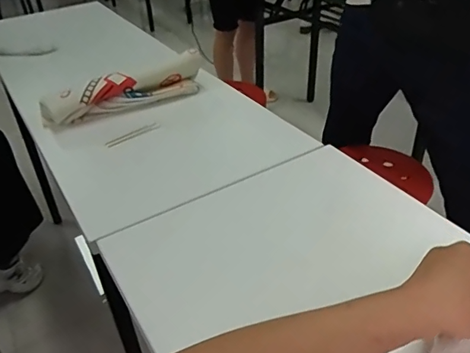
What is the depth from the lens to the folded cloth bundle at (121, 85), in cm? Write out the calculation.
Edge pixels: (40, 116), (200, 67)
Real size parallel to the image plane ≈ 32.1 cm
Size in pixels = √((200 - 40)² + (116 - 67)²) = 167 px
Focal length ≈ 450 px
Depth = focal length × real size / size in pixels = 450 × 32.1 / 167 = 86.5 cm
